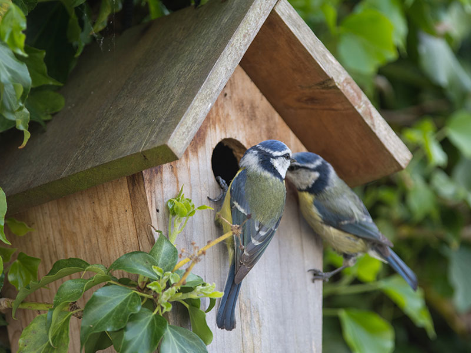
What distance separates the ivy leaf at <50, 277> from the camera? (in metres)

0.44 m

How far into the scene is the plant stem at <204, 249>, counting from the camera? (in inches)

17 in

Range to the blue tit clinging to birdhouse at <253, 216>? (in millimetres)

510 mm

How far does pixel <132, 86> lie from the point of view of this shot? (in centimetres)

52 cm

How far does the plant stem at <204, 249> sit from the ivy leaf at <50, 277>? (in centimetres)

9 cm

